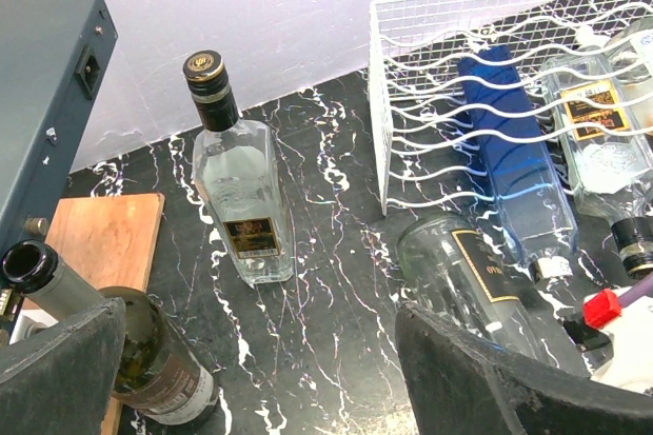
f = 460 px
How far is it from the fingertips to the bottle located at column 235, row 160, in m? No need to be exact.
0.23m
